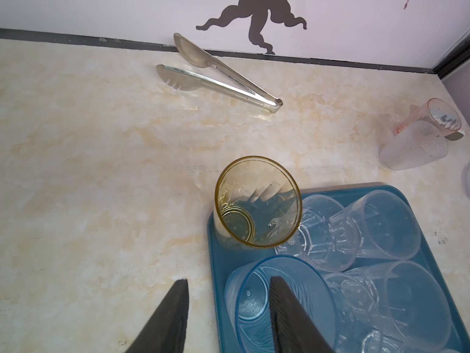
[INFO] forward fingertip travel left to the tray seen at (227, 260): 15 cm
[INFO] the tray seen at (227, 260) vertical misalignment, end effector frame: down: 14 cm
